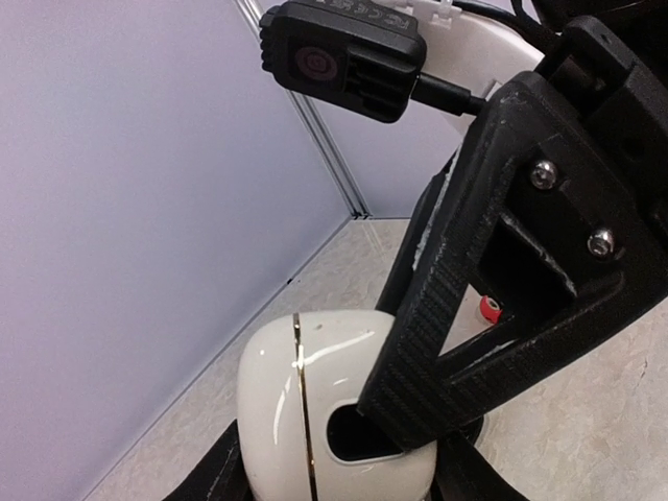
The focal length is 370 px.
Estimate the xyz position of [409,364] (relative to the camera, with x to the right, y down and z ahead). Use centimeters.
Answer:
(1.4, 2.1, 6.5)

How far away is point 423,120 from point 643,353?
1.688ft

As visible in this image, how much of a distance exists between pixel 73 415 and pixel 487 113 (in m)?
0.690

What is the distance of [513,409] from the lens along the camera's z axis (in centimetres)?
30.4

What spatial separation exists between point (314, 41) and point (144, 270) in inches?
22.40

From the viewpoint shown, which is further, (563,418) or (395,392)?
(563,418)

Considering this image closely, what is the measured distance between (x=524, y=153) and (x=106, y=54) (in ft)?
2.222

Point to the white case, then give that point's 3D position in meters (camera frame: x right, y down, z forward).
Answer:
[313,418], at (-0.004, 0.033, 0.069)

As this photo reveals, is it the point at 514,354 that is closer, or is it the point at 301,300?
the point at 514,354

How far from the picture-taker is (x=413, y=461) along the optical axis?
6.9 centimetres

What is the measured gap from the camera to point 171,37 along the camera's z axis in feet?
1.841

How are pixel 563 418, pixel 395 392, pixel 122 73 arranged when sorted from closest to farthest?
1. pixel 395 392
2. pixel 563 418
3. pixel 122 73

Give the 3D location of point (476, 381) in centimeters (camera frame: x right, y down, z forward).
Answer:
(2.7, 2.5, 6.5)

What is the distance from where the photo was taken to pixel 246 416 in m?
0.071

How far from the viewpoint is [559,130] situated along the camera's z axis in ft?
0.217

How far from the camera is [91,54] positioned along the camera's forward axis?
46.6 centimetres

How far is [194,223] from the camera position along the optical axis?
0.624m

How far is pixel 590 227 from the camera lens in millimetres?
67
